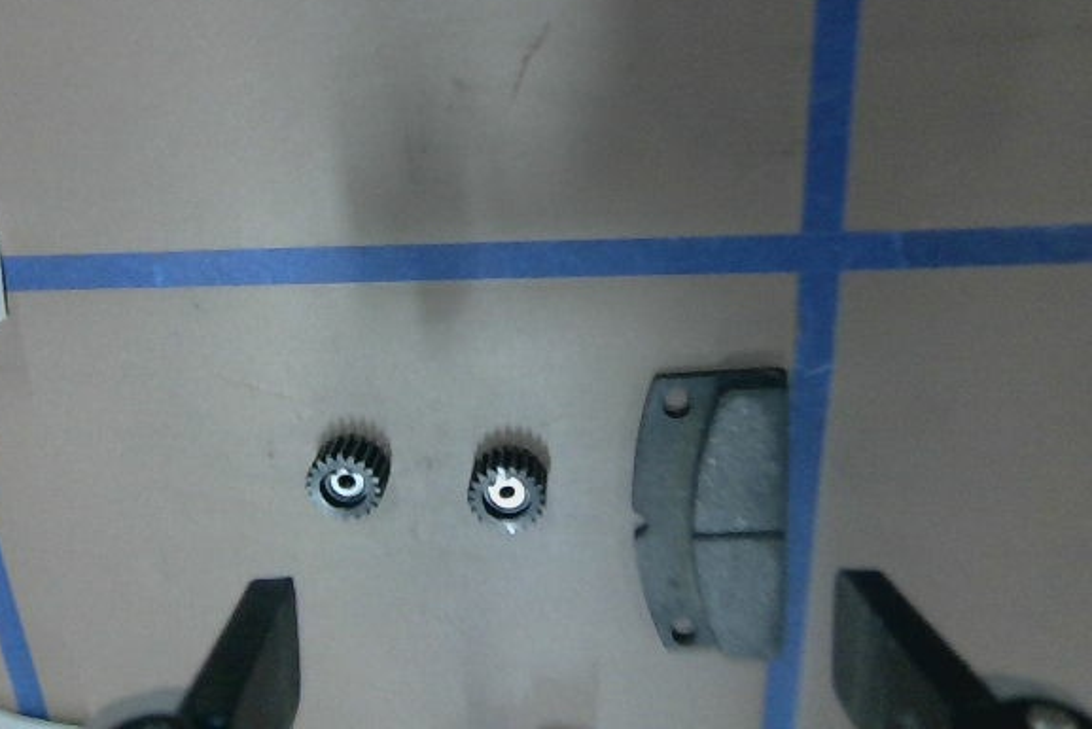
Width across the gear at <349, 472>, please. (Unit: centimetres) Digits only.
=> 2.0
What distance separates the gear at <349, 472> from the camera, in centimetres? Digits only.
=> 23.7
